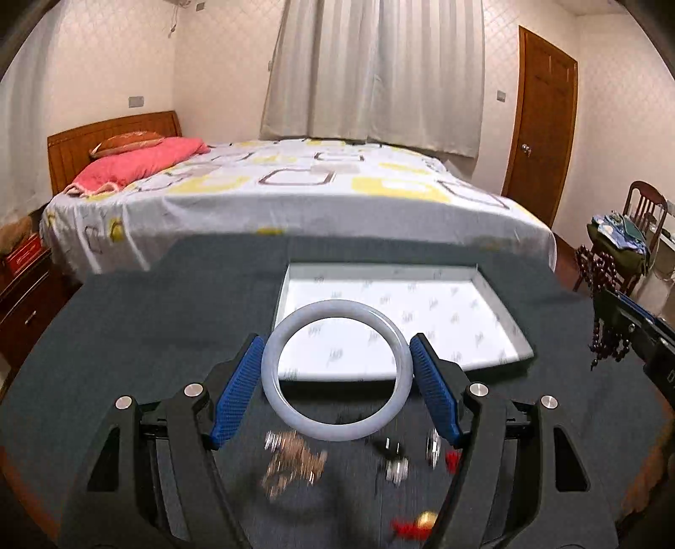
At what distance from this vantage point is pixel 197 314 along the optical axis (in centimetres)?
32.7

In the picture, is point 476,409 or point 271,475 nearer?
point 476,409

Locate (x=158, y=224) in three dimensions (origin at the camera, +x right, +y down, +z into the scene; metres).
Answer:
(-0.509, -0.137, 0.604)

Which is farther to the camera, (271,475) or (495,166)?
(495,166)

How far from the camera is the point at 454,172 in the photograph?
185.4 cm

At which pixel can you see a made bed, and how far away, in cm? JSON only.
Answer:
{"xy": [295, 198], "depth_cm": 59.1}

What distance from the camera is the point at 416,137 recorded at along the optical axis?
5.415 ft

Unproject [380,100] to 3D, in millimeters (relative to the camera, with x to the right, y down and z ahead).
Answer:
(306, -1233, 1549)

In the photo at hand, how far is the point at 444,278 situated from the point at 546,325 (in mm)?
211

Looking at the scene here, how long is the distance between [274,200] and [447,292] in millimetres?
436

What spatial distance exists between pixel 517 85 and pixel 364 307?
8.284 feet

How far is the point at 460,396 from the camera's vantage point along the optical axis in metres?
0.07

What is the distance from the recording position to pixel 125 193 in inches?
26.18

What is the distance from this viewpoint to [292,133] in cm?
171.5

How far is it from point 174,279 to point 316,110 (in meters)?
1.67

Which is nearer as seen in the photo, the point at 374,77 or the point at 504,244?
the point at 504,244

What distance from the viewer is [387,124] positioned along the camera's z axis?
163.5 centimetres

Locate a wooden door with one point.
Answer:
(544, 126)

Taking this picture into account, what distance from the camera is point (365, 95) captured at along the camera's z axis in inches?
59.58
